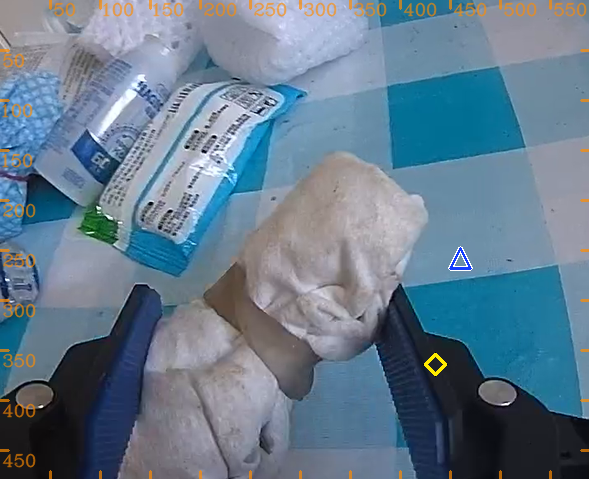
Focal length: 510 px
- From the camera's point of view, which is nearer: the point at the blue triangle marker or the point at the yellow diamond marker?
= point at the yellow diamond marker
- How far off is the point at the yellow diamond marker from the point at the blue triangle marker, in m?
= 0.089
